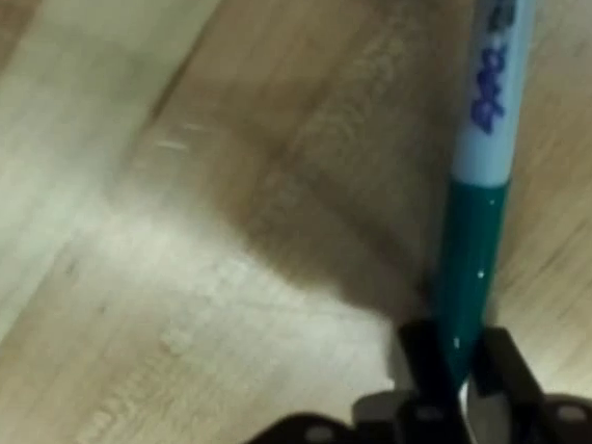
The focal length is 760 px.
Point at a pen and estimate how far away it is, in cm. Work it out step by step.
Pixel: (488, 180)
Edges: (456, 147), (514, 156)
Size in pixels = √((514 - 456)² + (156 - 147)²) = 59 px
Actual size ≈ 1.1 cm
Distance from the camera = focal length × actual size / size in pixels = 760 × 1.1 / 59 = 14.2 cm
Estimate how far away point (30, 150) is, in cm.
15.1
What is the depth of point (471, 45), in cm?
13.3
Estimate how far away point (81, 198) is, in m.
0.155
